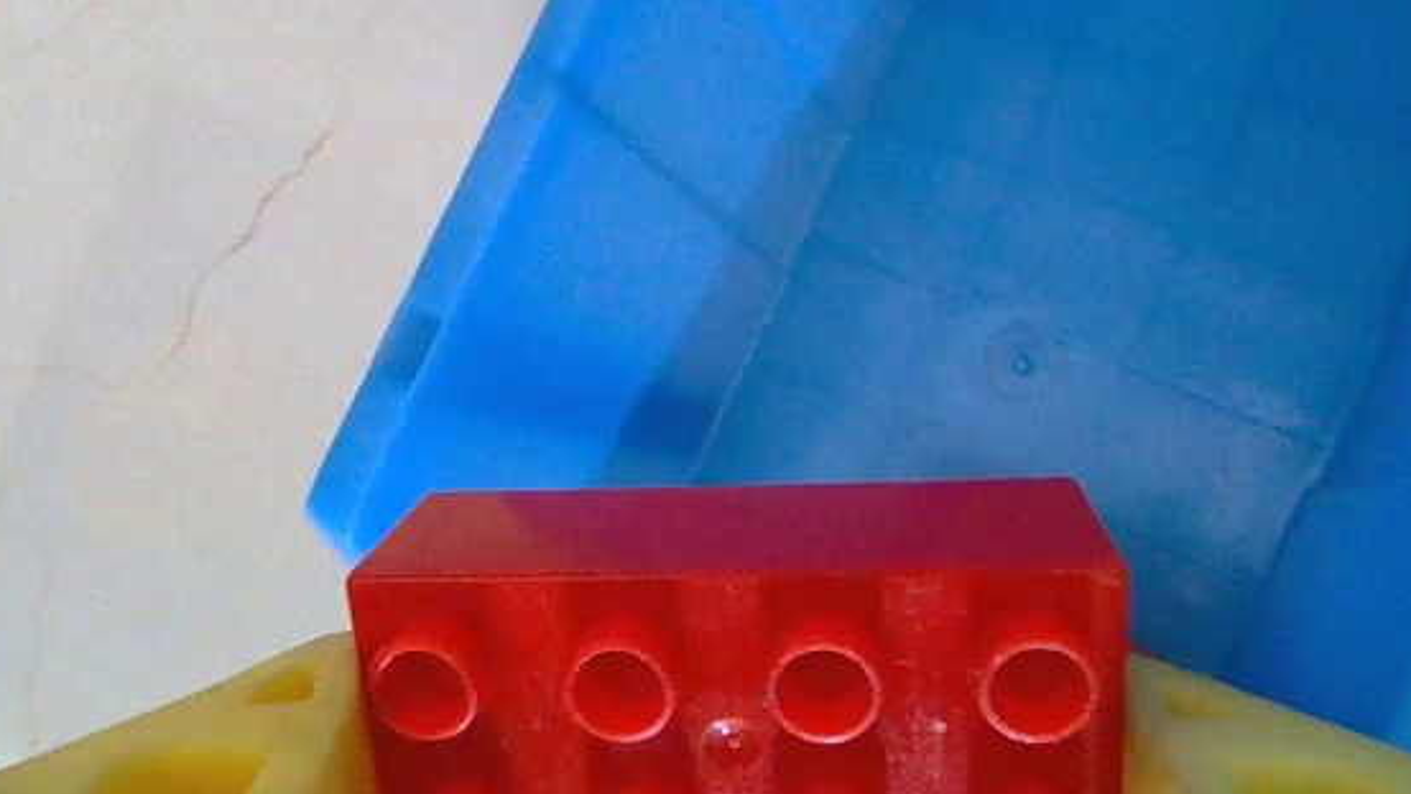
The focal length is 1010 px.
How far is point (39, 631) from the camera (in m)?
0.32
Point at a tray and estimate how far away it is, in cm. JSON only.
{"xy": [1129, 220], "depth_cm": 22.7}
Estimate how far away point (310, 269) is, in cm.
31.1
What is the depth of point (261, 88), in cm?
33.2
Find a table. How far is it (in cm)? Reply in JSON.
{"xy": [207, 67], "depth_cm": 34.3}
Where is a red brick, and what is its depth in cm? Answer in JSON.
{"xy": [736, 685], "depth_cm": 7.9}
